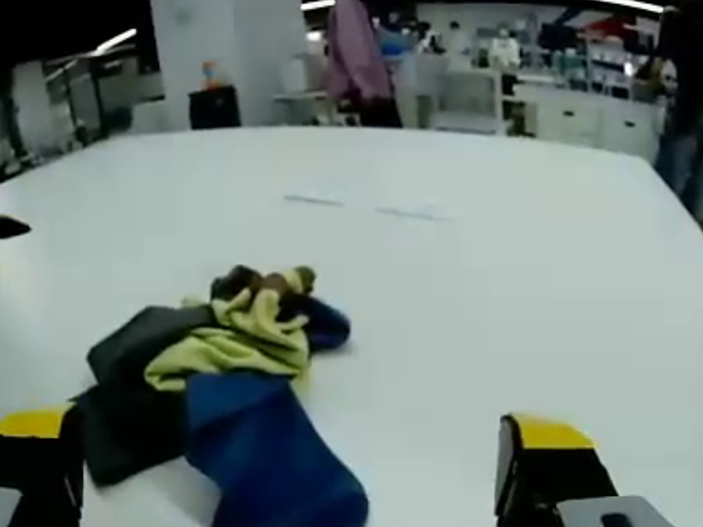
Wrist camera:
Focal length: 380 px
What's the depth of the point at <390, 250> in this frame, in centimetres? 45.9 centimetres
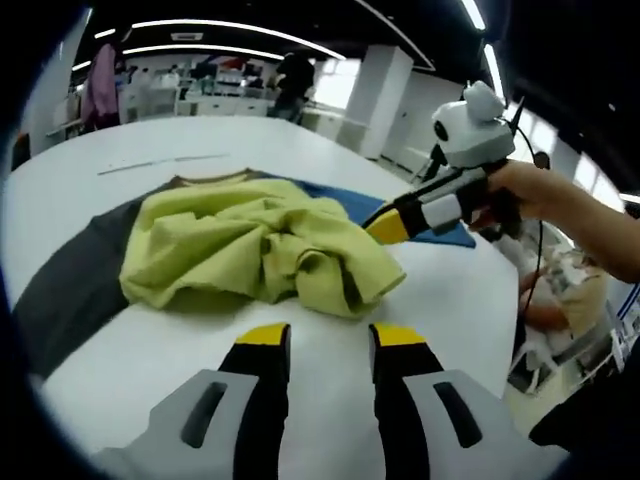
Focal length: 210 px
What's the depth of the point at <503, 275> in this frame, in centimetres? 30.9 centimetres
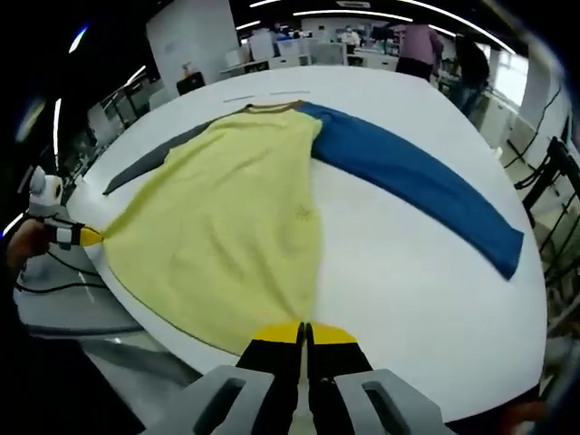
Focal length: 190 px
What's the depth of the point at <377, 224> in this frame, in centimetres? 16.5 centimetres
